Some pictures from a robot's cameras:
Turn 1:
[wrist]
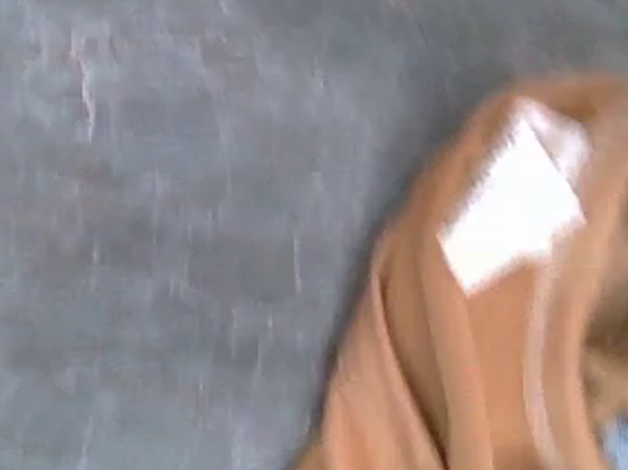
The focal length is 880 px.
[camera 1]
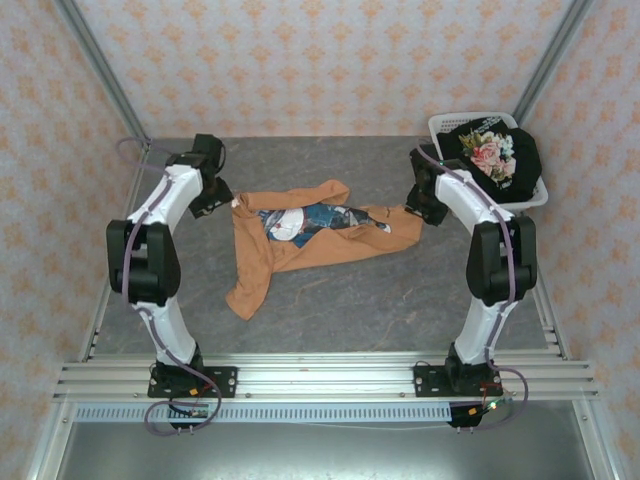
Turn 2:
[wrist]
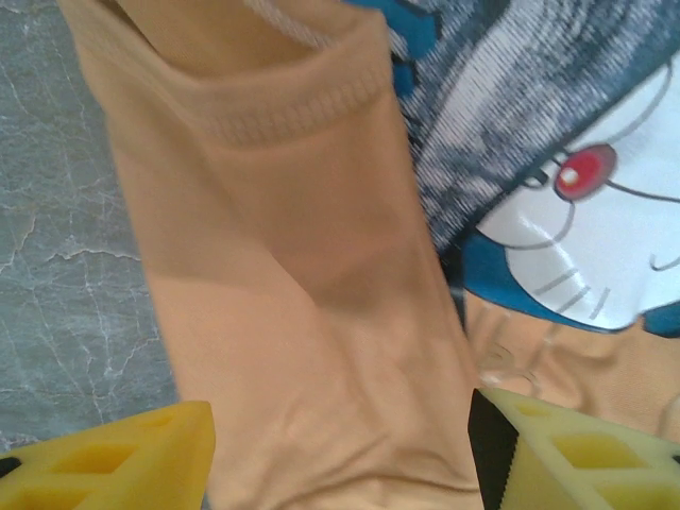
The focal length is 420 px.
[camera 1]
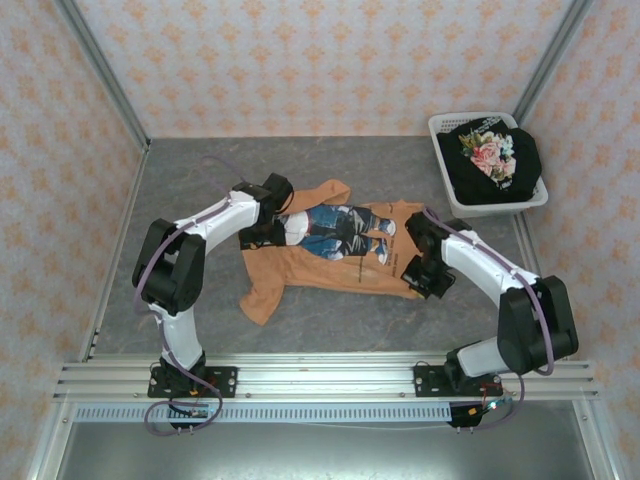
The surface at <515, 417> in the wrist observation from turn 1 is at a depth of 186 millimeters.
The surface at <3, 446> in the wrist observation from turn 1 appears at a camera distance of 182 millimeters.
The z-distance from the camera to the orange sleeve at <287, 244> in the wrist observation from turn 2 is 125 millimeters.
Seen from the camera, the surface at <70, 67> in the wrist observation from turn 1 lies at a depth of 176 millimeters.
